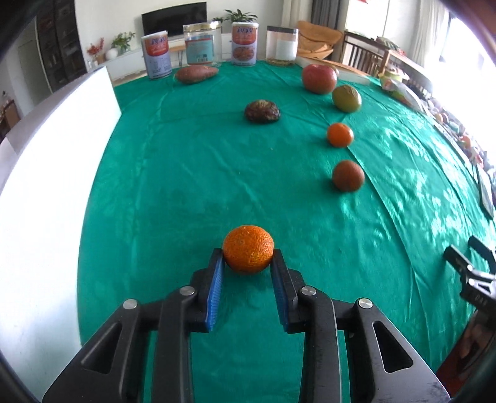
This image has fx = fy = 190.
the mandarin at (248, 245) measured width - 3.0 centimetres
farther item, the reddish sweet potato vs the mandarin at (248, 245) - The reddish sweet potato
